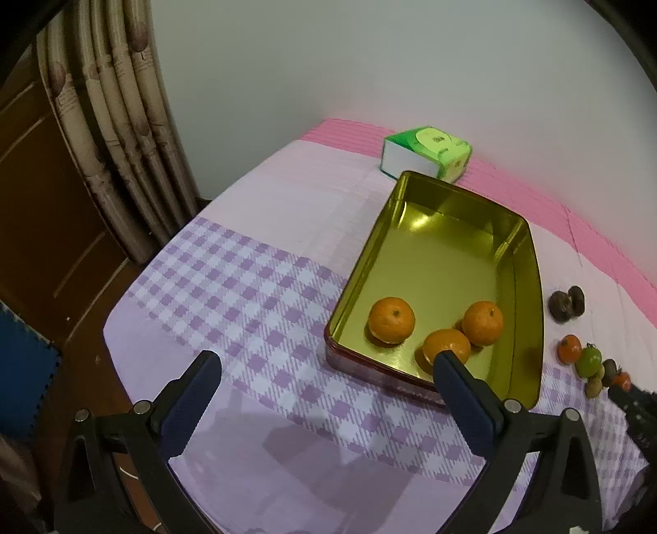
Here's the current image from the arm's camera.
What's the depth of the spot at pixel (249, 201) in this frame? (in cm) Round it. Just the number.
32
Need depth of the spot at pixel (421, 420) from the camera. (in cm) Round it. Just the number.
17
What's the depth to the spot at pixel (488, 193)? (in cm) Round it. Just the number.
35
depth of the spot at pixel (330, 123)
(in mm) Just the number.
482
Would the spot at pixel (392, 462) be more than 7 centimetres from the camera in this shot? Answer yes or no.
Yes.
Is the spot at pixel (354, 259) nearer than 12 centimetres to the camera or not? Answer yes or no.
No.
